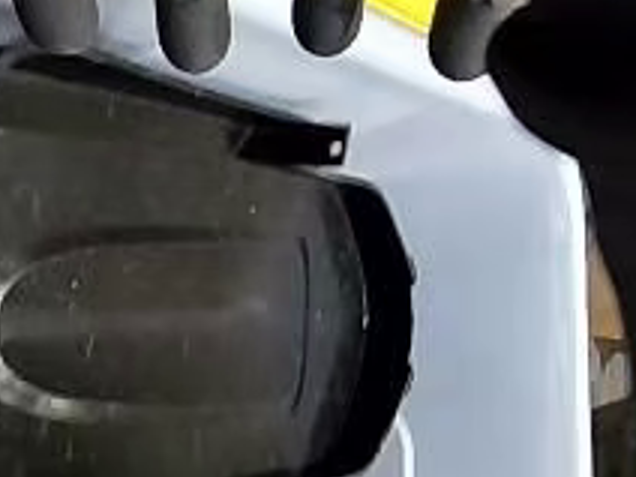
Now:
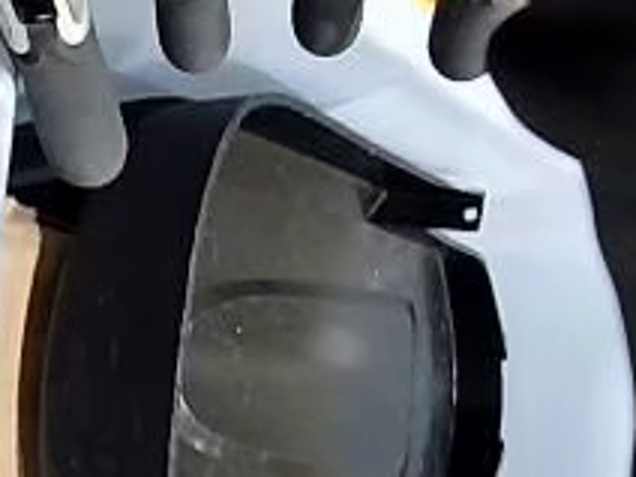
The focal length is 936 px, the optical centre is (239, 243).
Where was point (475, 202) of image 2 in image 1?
[339, 135]
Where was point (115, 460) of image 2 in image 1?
out of view
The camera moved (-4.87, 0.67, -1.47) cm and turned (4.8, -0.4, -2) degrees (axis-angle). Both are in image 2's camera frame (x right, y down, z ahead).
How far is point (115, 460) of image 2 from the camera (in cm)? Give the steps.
In image 1: out of view, so can't triangulate
Depth: about 20.1 cm
